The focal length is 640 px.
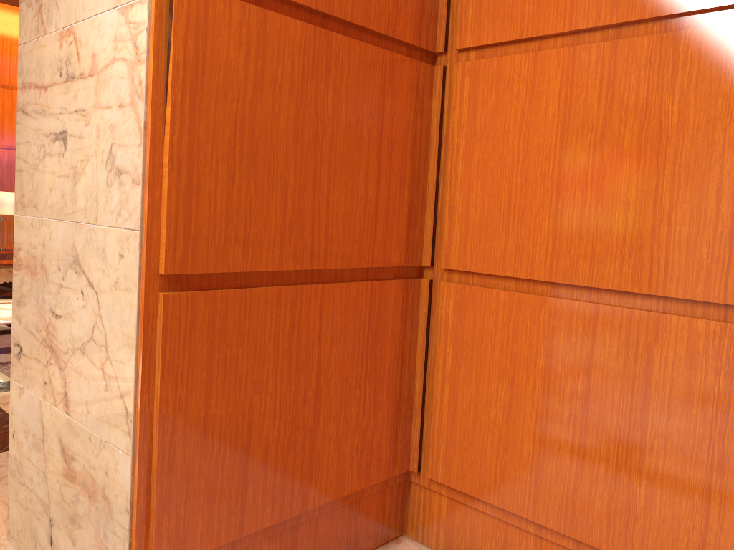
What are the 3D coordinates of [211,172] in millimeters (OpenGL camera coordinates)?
(-420, 210, -1721)

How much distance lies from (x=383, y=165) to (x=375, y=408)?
2.86 feet

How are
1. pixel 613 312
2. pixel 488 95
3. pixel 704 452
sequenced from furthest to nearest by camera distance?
pixel 488 95, pixel 613 312, pixel 704 452

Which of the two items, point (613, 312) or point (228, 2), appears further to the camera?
point (613, 312)

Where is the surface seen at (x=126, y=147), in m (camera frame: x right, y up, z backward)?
(-0.64, 0.27, -1.68)

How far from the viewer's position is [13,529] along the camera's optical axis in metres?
2.29

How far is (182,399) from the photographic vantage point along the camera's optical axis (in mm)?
1713

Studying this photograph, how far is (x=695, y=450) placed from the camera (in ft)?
5.78

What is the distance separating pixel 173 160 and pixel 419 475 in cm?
155

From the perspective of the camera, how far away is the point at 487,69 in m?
2.22

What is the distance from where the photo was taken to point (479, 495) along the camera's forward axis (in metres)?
2.25

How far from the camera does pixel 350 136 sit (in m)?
2.09

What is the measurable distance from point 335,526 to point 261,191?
123cm

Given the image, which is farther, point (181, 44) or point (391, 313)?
point (391, 313)

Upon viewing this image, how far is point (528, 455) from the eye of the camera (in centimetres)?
211

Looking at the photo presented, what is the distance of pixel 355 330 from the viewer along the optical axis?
2.18 m

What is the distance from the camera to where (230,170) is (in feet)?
5.78

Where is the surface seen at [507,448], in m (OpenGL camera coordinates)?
(0.48, -0.68, -2.17)

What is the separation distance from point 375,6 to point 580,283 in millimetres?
1128

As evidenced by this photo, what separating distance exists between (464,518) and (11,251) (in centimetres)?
745

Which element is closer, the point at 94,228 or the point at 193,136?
the point at 193,136

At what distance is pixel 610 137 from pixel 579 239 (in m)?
0.32

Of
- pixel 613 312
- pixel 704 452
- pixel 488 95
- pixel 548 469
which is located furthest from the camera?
pixel 488 95
